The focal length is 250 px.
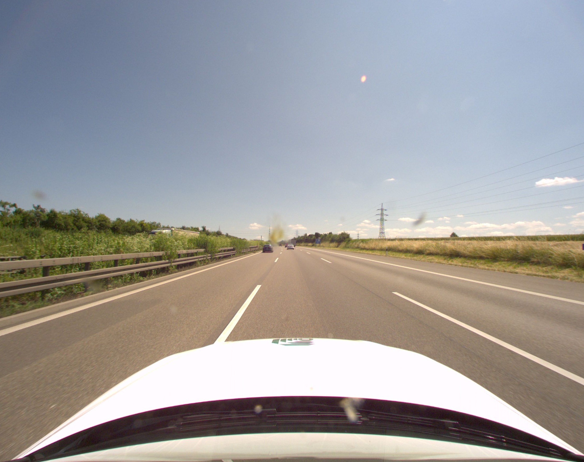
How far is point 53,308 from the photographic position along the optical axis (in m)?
5.71

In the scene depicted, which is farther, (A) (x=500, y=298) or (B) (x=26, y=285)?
(A) (x=500, y=298)

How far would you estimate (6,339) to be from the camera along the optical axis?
3963mm

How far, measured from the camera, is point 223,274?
12316mm

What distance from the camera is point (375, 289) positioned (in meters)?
8.14

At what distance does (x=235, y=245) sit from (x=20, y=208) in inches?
1094

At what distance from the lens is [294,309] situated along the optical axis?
578 cm

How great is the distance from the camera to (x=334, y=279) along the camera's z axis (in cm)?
1041

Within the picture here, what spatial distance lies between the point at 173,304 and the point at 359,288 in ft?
18.1

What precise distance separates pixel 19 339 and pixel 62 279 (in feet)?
10.2

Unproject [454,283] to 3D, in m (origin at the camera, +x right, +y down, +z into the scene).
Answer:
(5.85, 1.89, 9.11)

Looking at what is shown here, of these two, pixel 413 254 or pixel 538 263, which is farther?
pixel 413 254

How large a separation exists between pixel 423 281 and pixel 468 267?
287 inches

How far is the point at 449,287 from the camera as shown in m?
8.43

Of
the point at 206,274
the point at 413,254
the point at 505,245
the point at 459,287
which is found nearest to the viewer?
the point at 459,287

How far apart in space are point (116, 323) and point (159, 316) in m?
0.75

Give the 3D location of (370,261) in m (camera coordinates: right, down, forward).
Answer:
(6.49, 2.47, 20.95)

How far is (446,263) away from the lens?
1773 cm

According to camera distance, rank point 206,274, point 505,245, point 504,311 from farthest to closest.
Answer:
point 505,245 > point 206,274 > point 504,311

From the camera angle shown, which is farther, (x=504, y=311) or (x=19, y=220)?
(x=19, y=220)

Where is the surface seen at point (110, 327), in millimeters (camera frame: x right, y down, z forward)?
(-3350, 1760, 4559)

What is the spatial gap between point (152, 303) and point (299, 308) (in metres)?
3.84

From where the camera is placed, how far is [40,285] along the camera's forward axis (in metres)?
5.93
